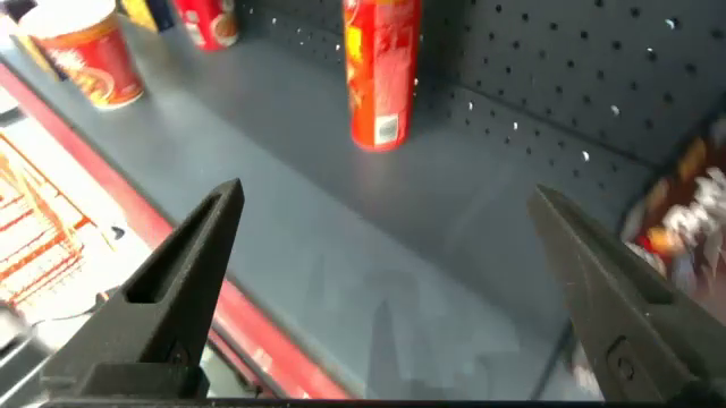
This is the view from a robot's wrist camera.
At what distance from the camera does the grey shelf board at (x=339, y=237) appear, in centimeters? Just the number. 35.3
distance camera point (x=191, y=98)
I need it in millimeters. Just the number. 481
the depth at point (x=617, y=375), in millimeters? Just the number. 80
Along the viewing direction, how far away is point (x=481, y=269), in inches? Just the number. 13.0
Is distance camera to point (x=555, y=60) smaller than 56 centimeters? Yes
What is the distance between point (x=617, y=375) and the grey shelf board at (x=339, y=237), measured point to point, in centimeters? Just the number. 28.4
